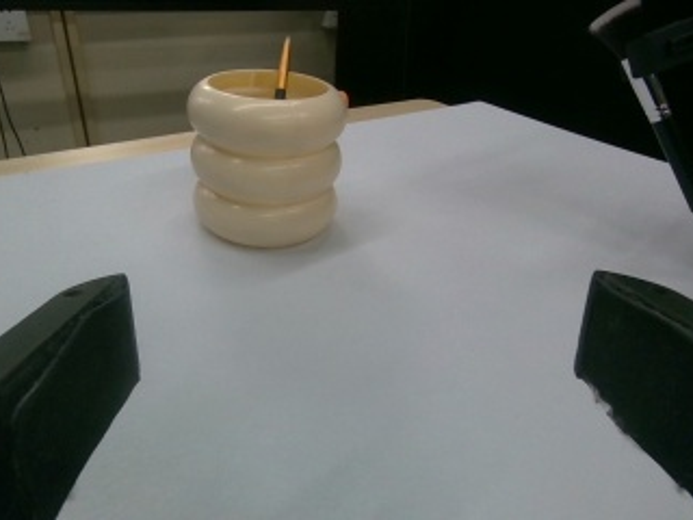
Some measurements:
[request] Which one is deeper in the image, the spot at pixel (286, 371) or the spot at pixel (50, 211)?
a: the spot at pixel (50, 211)
b: the spot at pixel (286, 371)
[reply] a
[request] Camera distance of the spot at pixel (676, 232)?
a: 84 cm
b: 41 cm
c: 20 cm
[reply] b
[request] how much behind the spot at pixel (319, 356) is the spot at pixel (76, 202)
a: 15 cm
b: 10 cm
[reply] b
[request] camera to the spot at pixel (92, 434) distance pls
a: 4 cm
b: 7 cm
[reply] b
[request] What distance is the spot at pixel (332, 237) from the camera at?
a: 22 cm
b: 14 cm
c: 34 cm
d: 9 cm
[reply] c
[request] How far is the spot at pixel (92, 434) to the spot at pixel (676, 232)?
a: 46 cm
b: 23 cm
[reply] a
